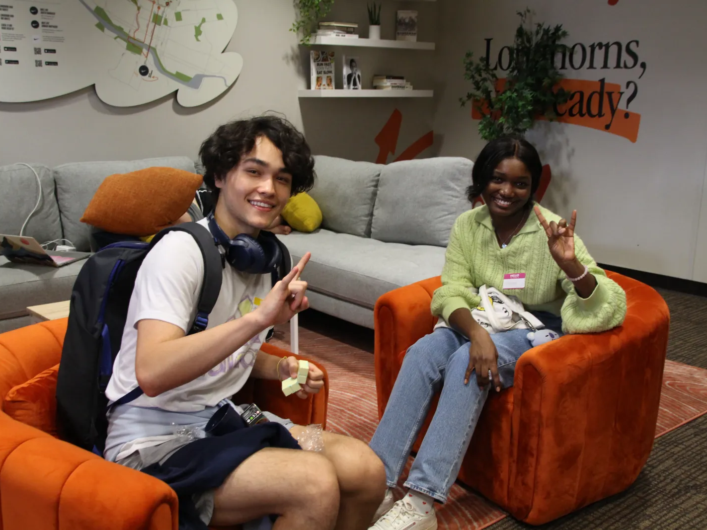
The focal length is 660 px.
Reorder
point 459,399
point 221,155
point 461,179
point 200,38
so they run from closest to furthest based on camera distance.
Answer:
point 221,155
point 459,399
point 461,179
point 200,38

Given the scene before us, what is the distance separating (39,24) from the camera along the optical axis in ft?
12.2

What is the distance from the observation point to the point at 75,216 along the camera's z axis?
3.56 metres

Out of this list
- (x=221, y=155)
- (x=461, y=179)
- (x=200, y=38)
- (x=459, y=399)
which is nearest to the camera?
(x=221, y=155)

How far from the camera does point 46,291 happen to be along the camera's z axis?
10.0ft

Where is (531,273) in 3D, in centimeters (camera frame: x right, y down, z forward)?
(54, 3, 203)

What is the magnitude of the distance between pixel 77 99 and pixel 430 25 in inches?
120

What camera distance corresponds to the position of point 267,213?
4.60ft

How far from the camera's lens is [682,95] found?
4.17 meters

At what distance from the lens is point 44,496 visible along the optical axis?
105 centimetres

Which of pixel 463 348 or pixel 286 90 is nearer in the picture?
pixel 463 348

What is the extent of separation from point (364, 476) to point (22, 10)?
3496mm

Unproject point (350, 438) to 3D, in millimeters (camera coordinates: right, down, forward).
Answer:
(-8, 381, 1454)

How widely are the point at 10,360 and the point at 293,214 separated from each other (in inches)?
99.4

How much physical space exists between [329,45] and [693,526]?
403cm

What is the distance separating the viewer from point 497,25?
518 centimetres

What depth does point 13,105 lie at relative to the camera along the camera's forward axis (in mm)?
3753

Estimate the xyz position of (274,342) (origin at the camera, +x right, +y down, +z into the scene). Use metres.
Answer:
(-0.42, 0.41, 3.50)

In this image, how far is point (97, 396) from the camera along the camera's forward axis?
1.31m

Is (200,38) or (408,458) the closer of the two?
(408,458)

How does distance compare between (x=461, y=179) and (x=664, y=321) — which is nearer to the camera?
(x=664, y=321)

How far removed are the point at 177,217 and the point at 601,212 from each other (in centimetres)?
294

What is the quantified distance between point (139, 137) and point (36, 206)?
3.33 feet
